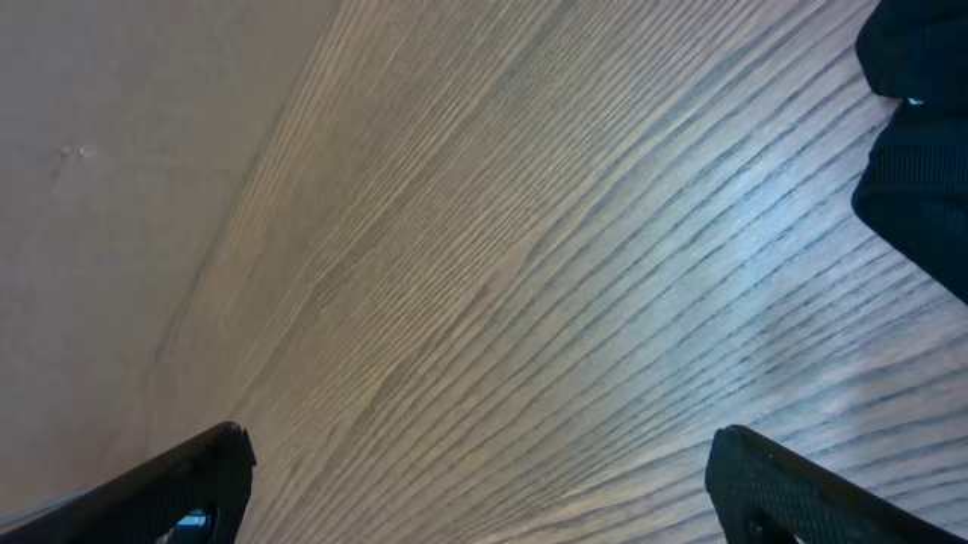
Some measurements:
<question>teleop check: sideways distance from claw to the black garment at (x=912, y=43)? Reply in plain English.</question>
<answer>I'd say 14.0cm to the right.</answer>
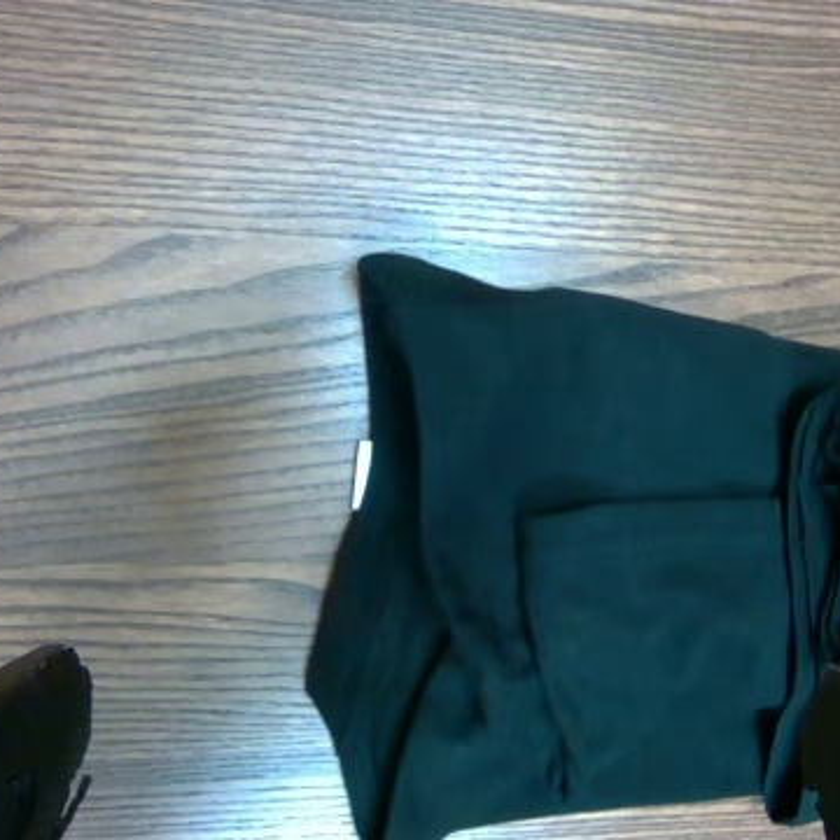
<question>teleop check: sideways distance from claw to the black garment at (x=691, y=505)? Reply in plain English.</question>
<answer>I'd say 9.4cm to the right.</answer>
